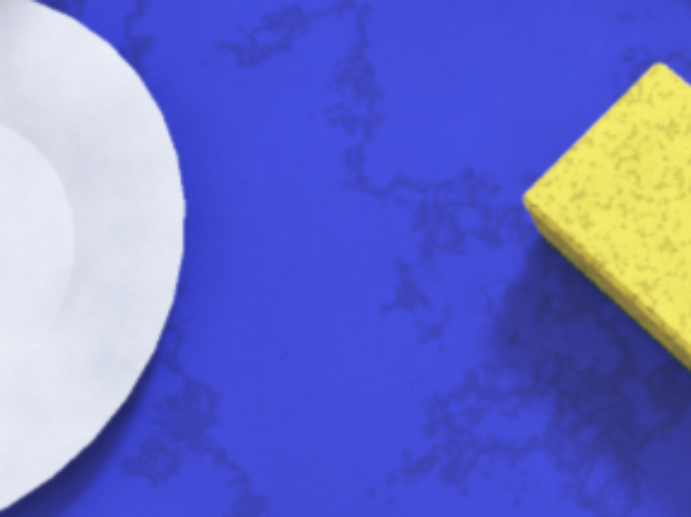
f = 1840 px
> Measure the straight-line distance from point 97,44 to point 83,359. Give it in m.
0.109 meters
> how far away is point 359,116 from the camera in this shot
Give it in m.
I'd say 0.619 meters.
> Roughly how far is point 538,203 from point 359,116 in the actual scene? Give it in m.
Roughly 0.089 meters in a straight line.
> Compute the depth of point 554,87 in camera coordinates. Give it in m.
The depth is 0.603 meters.
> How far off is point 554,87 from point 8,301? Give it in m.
0.193 meters or so.
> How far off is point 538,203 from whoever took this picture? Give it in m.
It's 0.554 meters away.
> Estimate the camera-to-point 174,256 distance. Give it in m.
I'd say 0.604 meters.
